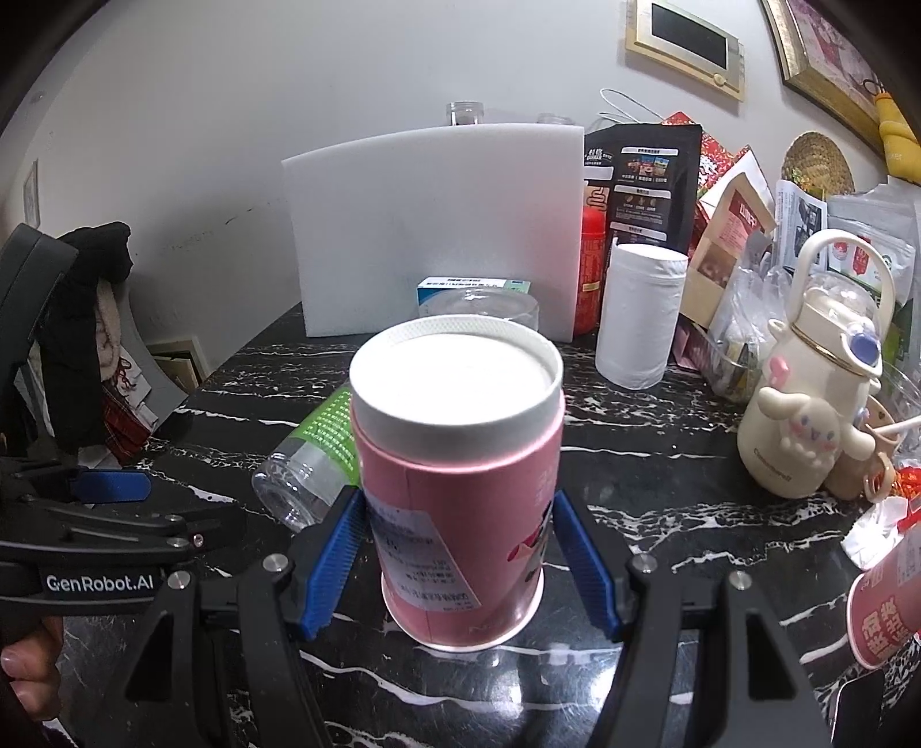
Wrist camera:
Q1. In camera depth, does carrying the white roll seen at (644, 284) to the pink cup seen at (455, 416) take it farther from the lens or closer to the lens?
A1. Closer

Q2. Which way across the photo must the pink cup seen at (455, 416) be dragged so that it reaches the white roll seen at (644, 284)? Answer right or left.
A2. Right

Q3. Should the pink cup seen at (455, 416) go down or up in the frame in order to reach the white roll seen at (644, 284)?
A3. Up

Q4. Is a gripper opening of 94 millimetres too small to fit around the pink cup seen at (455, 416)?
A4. Nope

